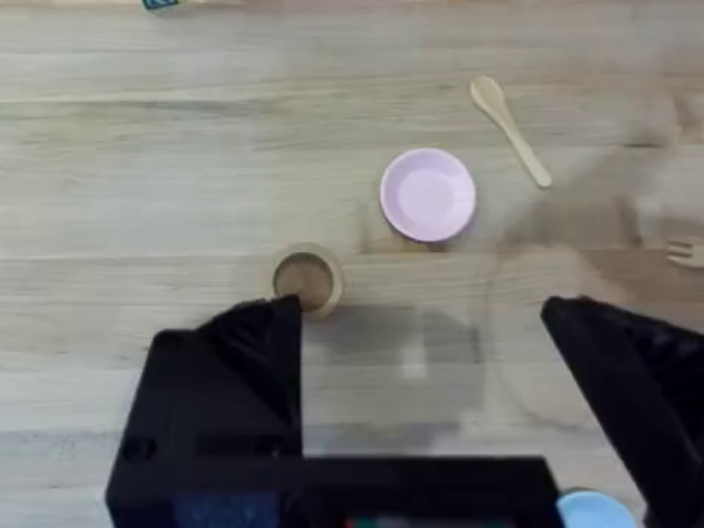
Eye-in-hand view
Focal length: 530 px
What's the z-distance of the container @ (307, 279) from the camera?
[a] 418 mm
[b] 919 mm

[a] 418 mm

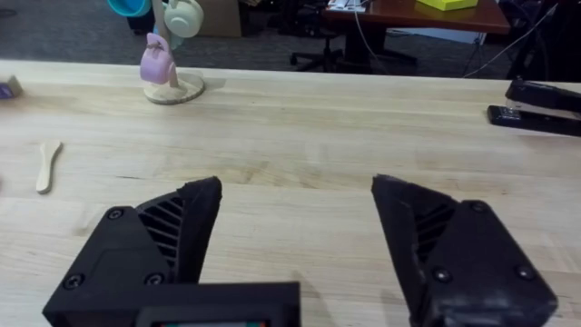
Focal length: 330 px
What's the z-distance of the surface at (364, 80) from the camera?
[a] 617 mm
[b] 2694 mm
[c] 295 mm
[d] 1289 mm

[a] 617 mm

